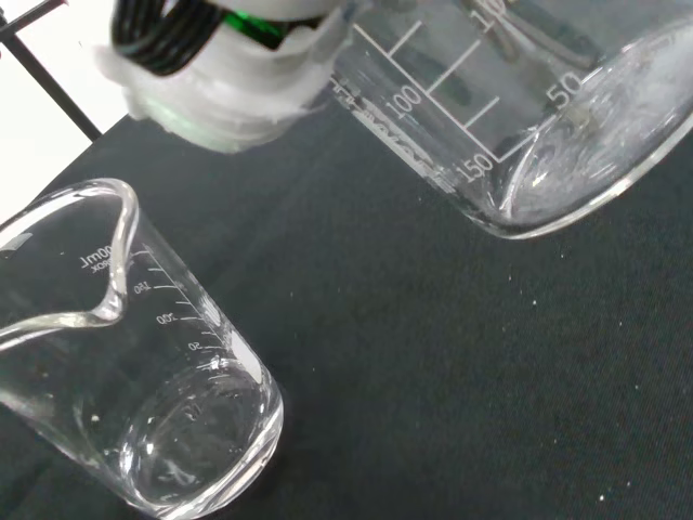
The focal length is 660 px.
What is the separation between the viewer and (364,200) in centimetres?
32.6

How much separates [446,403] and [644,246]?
0.091 m

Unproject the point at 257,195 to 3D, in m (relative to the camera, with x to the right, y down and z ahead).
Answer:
(-0.052, -0.037, 0.372)

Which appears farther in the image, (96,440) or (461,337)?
(461,337)

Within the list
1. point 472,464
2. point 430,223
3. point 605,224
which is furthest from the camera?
point 430,223

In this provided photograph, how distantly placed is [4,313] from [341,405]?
115mm

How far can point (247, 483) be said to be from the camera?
223mm

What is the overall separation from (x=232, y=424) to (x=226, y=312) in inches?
3.43

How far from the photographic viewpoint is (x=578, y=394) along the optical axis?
20.2 centimetres

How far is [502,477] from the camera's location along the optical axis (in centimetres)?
19.1

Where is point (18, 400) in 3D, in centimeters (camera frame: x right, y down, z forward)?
(-9.1, 3.8, 18.4)

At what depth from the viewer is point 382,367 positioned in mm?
240

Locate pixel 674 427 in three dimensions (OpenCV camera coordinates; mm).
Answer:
(89, 46, 183)

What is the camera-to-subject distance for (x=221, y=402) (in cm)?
22.3

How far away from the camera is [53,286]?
0.742 ft

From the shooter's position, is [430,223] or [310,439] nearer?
[310,439]

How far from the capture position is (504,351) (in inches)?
8.85

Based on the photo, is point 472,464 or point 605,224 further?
point 605,224

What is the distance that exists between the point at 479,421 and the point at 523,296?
0.055 metres

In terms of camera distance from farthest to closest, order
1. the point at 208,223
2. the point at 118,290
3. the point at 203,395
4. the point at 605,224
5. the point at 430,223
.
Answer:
1. the point at 208,223
2. the point at 430,223
3. the point at 605,224
4. the point at 203,395
5. the point at 118,290

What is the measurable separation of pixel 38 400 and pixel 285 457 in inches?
3.19

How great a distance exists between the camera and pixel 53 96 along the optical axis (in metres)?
0.710

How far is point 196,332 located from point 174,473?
47 mm
